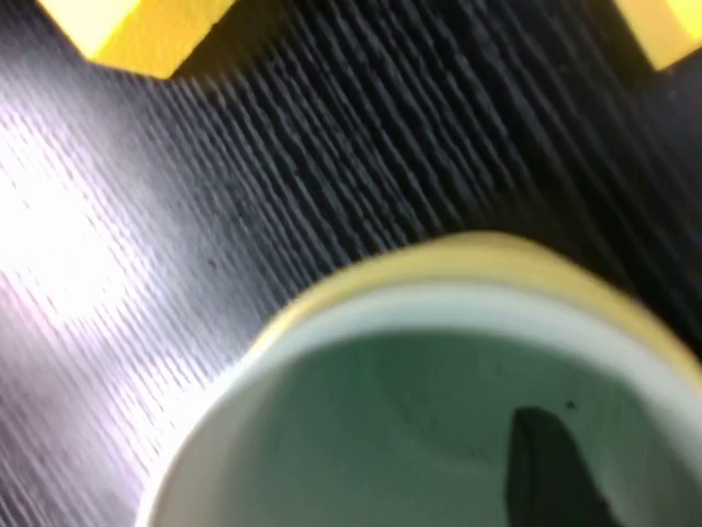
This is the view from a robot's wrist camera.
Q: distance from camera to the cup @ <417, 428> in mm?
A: Roughly 175 mm.
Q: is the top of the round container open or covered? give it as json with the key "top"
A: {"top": "open"}
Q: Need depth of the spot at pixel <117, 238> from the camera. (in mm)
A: Roughly 192 mm.
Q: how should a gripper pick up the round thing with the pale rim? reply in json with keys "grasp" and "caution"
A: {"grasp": "pinch the rim wall, one finger inside and one outside", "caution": "squeeze gently and keep it level"}
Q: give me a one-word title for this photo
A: closeup
